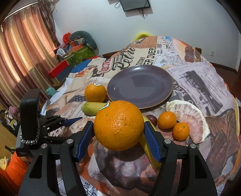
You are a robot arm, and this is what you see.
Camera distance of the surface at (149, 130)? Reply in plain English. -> About 3.6 in.
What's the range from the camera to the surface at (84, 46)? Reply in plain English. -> It's about 55.8 in away.
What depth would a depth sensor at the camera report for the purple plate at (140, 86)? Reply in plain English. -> Somewhere near 10.6 in.
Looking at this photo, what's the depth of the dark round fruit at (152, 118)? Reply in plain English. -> Roughly 6.7 in from the viewpoint.
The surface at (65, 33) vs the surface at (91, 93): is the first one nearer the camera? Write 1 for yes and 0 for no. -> 0
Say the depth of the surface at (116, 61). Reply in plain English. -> Looks like 17.5 in.
